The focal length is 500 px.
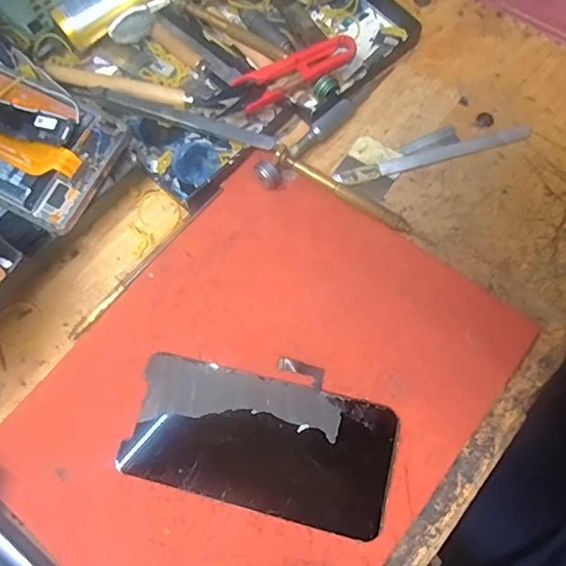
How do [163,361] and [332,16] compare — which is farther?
[332,16]

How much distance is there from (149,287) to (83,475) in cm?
10.9

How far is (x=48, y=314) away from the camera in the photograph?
11.98 inches

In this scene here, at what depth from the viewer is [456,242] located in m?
0.30

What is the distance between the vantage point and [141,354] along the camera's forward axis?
28.7 cm

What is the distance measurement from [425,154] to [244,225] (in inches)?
4.93

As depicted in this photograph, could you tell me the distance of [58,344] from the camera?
11.73 inches

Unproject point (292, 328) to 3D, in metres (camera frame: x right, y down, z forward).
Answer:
(0.005, 0.027, 0.287)

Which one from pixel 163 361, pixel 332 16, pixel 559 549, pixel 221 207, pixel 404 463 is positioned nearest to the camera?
pixel 404 463

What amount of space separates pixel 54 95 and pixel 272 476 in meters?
0.25

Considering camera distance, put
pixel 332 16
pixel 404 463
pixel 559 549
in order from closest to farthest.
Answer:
pixel 404 463, pixel 332 16, pixel 559 549

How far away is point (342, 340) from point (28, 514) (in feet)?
0.63

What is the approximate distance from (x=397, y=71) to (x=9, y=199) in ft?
0.86

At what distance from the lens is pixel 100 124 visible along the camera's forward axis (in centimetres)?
29.0

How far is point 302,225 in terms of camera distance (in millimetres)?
305

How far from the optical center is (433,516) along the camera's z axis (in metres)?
0.26

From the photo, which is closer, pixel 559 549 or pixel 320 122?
pixel 320 122

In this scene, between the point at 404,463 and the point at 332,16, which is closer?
the point at 404,463

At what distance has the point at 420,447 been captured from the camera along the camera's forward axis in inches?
10.25

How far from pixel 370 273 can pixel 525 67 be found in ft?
0.60

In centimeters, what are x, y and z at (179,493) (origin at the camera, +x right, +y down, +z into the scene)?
(-5.5, 11.1, 26.3)

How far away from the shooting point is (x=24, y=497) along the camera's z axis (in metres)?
0.27

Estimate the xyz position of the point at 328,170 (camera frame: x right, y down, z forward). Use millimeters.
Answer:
(29, -73, 324)
